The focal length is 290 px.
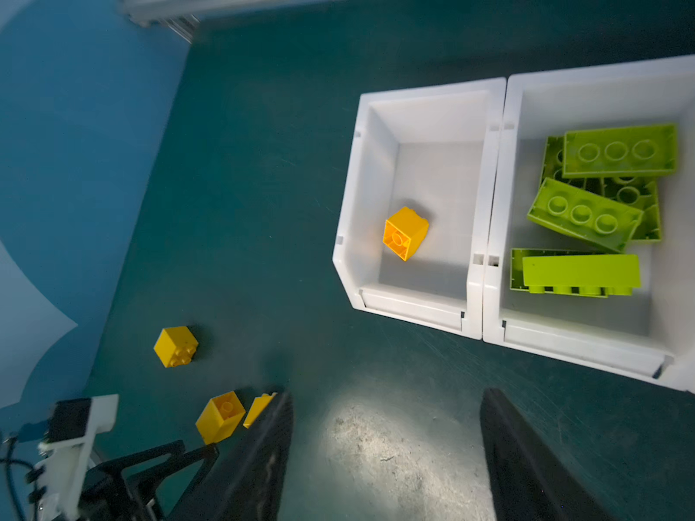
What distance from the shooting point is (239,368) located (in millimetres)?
394

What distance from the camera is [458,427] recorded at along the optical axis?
0.840ft

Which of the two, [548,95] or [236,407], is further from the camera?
[236,407]

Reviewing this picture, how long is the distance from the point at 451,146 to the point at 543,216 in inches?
4.37

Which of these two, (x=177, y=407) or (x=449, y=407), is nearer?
(x=449, y=407)

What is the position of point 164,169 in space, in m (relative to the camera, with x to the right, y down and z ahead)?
(-0.321, -0.152, 0.541)

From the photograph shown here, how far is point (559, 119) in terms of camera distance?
0.208 meters

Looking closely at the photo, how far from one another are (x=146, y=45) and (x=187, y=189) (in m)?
0.242

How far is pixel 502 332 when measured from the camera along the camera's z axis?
8.26 inches

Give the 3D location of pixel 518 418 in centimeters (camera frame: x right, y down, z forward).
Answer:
(4.6, 4.0, 7.6)

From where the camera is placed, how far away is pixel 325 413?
32.4 cm

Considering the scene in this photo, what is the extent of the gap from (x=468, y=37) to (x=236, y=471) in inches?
14.67

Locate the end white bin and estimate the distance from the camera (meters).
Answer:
(427, 93), 0.219 meters

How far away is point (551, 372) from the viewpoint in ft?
0.738

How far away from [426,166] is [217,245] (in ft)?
1.044

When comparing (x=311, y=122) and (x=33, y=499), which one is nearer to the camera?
(x=33, y=499)

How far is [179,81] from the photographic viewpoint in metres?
0.555

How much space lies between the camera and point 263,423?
8.2 centimetres
